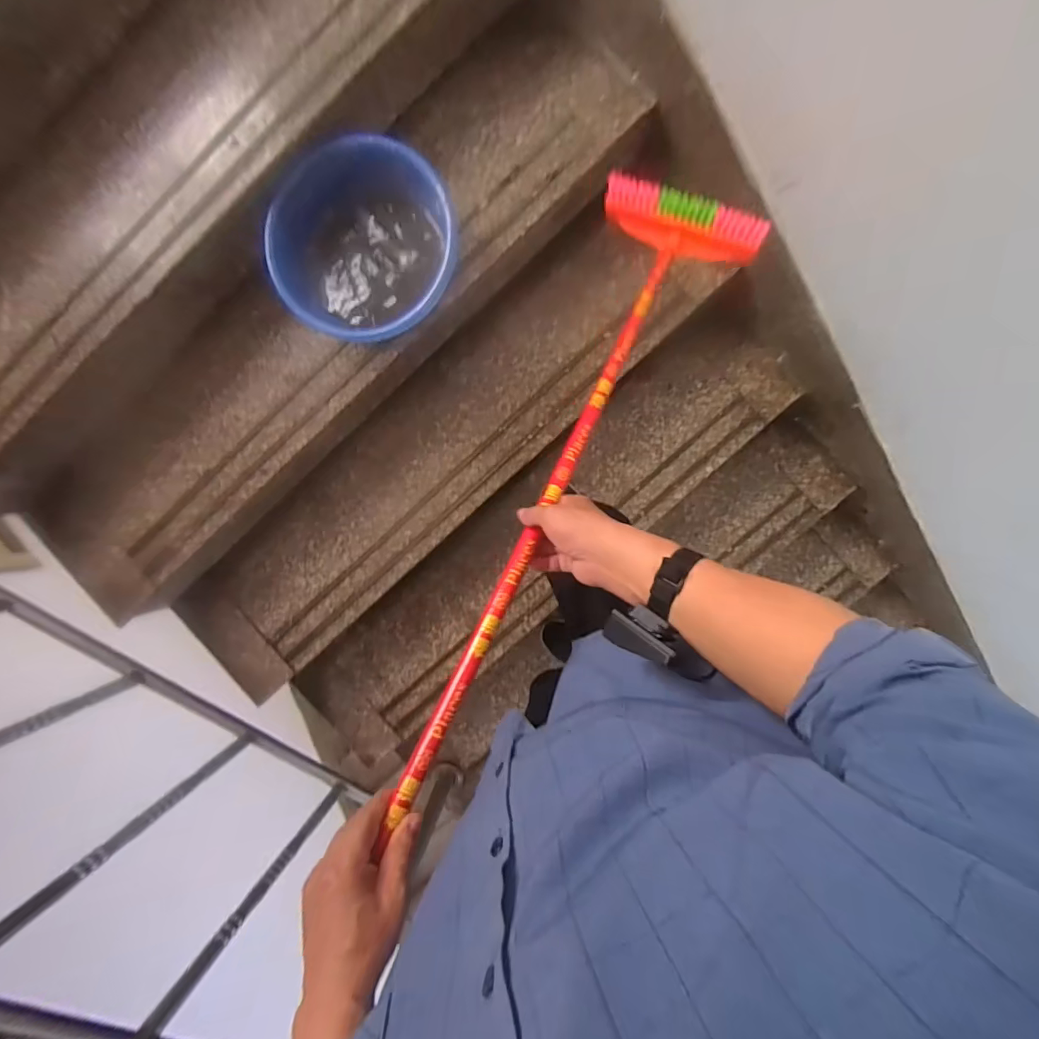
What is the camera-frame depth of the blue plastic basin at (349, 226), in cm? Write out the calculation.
Opposite edges: (360, 133), (360, 344)
Physical size across the view ≈ 36.1 cm
Size in the image = 344 - 133 = 211 px
Focal length ≈ 490 px
Distance = focal length × physical size / size in the image = 490 × 36.1 / 211 = 83.8 cm
